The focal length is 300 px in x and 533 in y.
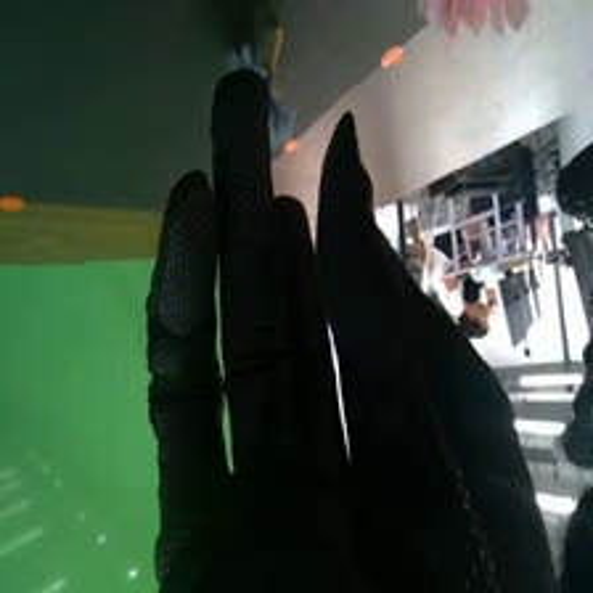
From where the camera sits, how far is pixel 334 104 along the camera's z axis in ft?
0.645

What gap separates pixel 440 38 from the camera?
0.548ft

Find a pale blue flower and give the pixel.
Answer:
(279, 123)

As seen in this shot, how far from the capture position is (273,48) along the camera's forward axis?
0.139 metres

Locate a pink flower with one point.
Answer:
(477,14)

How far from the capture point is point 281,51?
0.151 m
